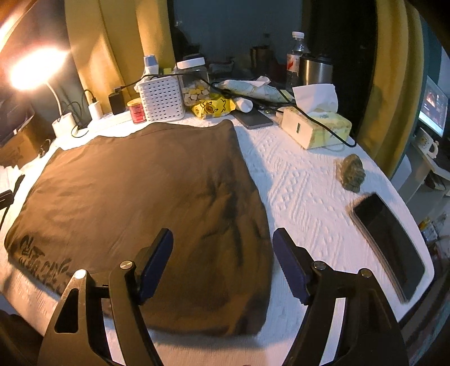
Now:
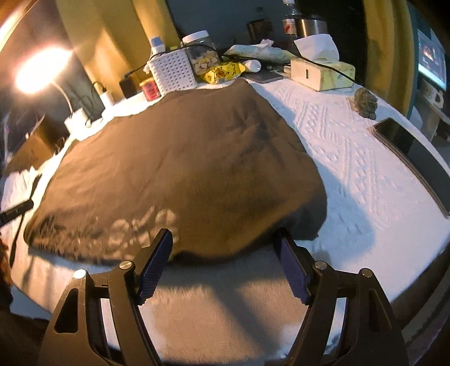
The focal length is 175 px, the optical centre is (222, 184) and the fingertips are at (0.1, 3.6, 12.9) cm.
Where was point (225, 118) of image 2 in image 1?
[199, 180]
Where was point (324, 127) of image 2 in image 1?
[298, 205]
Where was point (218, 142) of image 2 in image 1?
[187, 212]
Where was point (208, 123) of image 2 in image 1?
[182, 180]
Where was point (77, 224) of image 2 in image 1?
[54, 255]
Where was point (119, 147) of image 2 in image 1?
[98, 179]
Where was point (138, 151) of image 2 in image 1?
[114, 191]
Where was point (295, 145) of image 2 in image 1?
[260, 229]
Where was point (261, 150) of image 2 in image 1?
[224, 233]
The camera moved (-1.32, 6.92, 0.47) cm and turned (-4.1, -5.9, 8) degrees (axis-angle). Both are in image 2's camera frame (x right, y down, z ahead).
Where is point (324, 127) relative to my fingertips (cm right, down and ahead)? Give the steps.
Match in image 1: (298, 205)
Lens distortion: too large to triangulate
Estimated depth ≈ 18.7 cm
Right of the camera ≈ 13.0 cm
Down from the camera ≈ -7.2 cm
From the fingertips = (right, down, depth) − fingertips = (13.0, -7.2, 18.7) − (0.1, 3.6, 12.9) = (12.9, -10.8, 5.8) cm
Between the fingers? no
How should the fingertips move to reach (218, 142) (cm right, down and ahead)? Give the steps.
Match in image 1: (187, 212)
Lens distortion: small
Without the rotation = (187, 212) rotated by (4.1, 5.9, -8) degrees = (209, 202)
Shift in y = 202 − 142 = 60 px
Pixels from centre = 202 − 184 = 18 px
Depth = (focal length × move down − pixels from centre × move ahead) / shift = (175 × 6.92 − 18 × 0.47) / 60 = (1211 − 8.46) / 60 = 1202.54 / 60 = 20.0 cm
Right of the camera = (x − centre x) × depth / focal length = (218 − 222) × 20.0 / 175 = -0.5 cm
Down from the camera = (y − centre y) × depth / focal length = (142 − 184) × 20.0 / 175 = -4.8 cm
From the fingertips = (right, down, depth) − fingertips = (-0.5, -4.8, 20.0) − (0.1, 3.6, 12.9) = (-0.6, -8.4, 7.1) cm
Between the fingers? no
